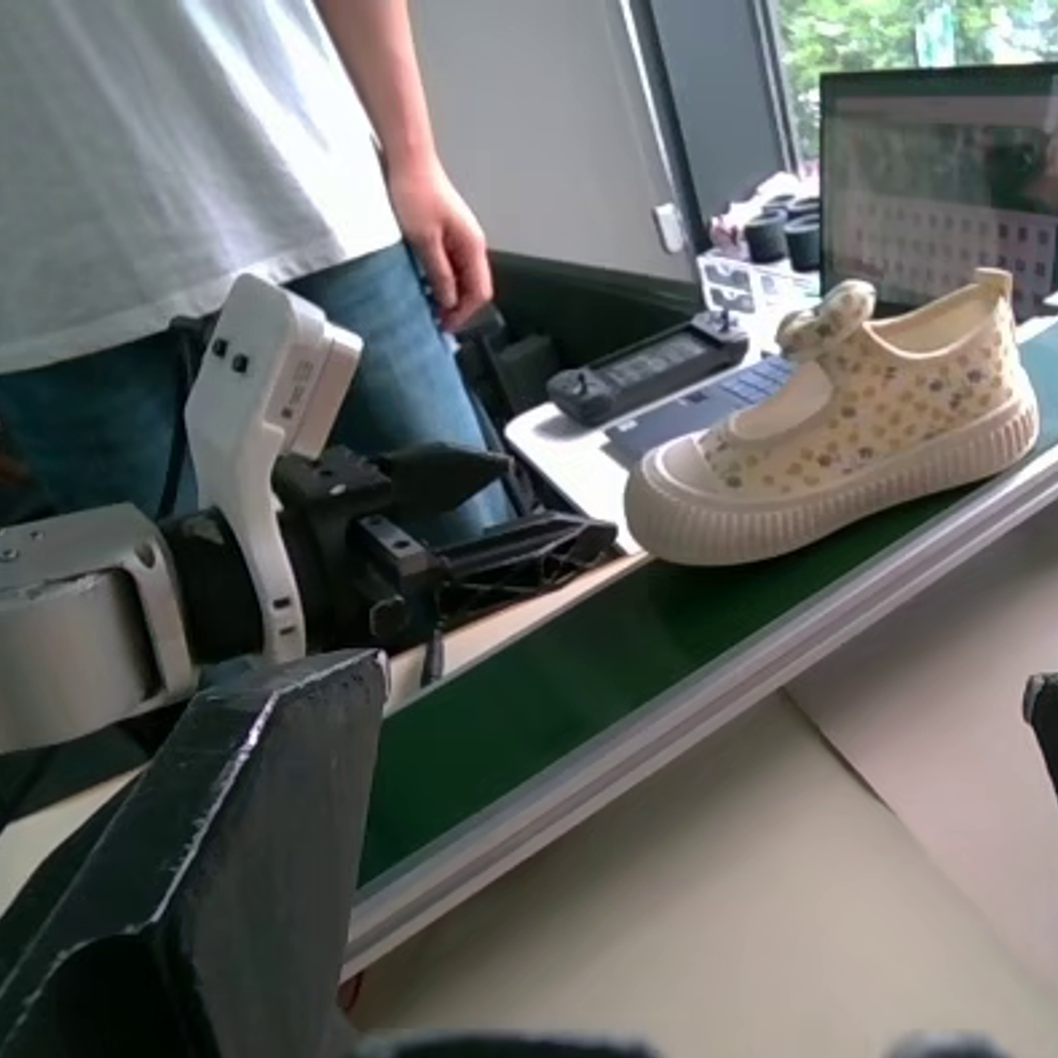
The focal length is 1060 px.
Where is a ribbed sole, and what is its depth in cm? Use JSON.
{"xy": [687, 529], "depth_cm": 38.7}
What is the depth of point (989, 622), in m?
0.424
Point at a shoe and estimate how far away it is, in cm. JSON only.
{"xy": [901, 408], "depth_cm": 38.4}
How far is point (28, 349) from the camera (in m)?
0.775
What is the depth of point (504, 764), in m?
0.335
